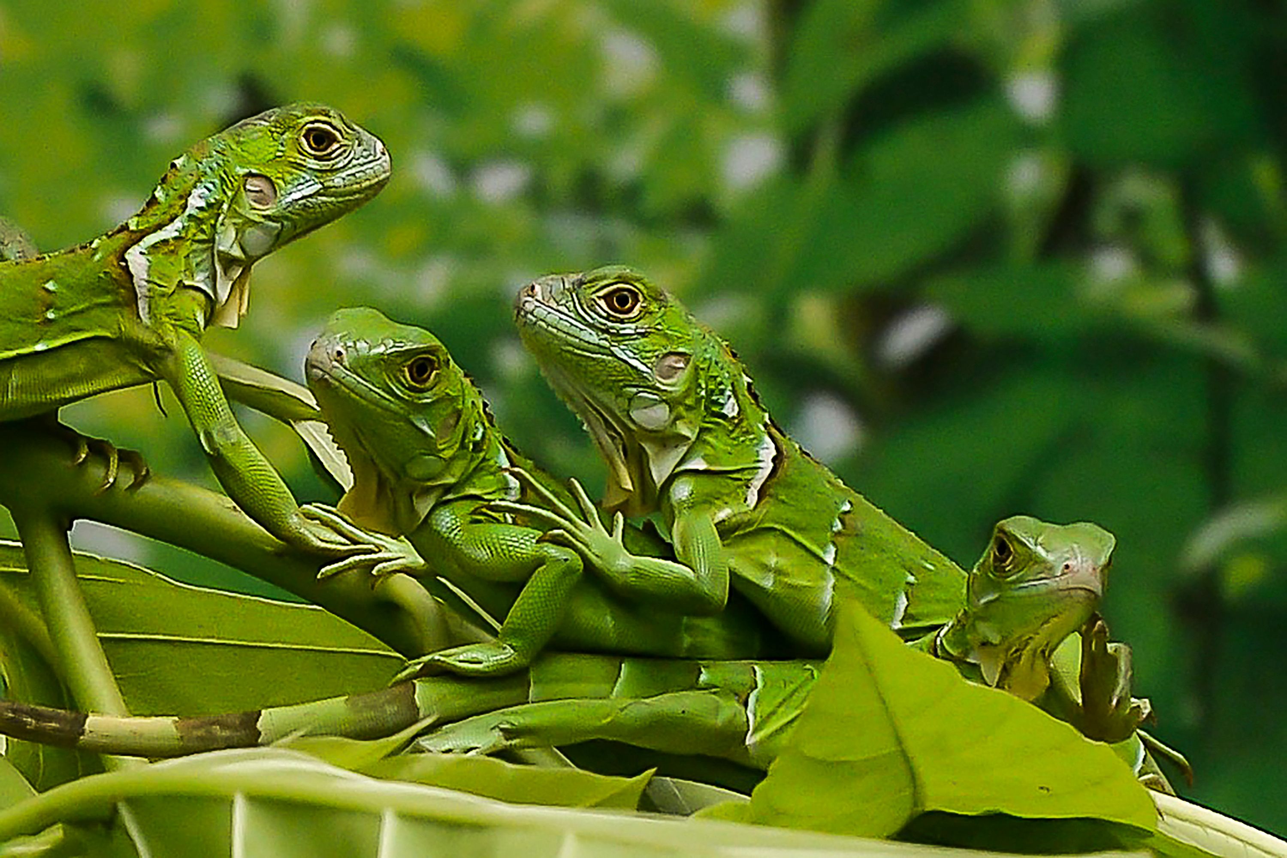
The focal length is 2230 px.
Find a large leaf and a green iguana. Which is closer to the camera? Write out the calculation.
Large leaf: at (932, 750), depth ≈ 23.4 cm
Green iguana: at (456, 520), depth ≈ 29.8 cm
Depths: 23.4 < 29.8
Closer: large leaf
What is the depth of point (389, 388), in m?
0.299
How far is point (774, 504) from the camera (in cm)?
33.0
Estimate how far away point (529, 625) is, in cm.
28.3
